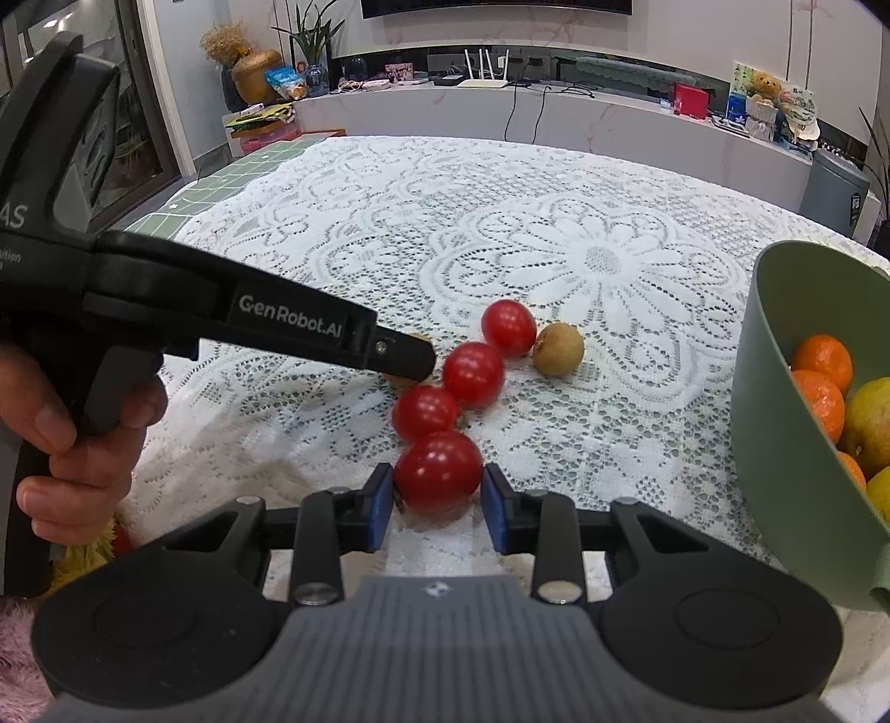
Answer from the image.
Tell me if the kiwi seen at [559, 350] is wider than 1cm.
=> yes
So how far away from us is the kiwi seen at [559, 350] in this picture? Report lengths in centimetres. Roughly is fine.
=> 20
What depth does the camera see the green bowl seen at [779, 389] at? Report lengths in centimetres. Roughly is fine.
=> 10
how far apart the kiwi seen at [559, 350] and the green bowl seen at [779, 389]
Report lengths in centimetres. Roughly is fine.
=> 11
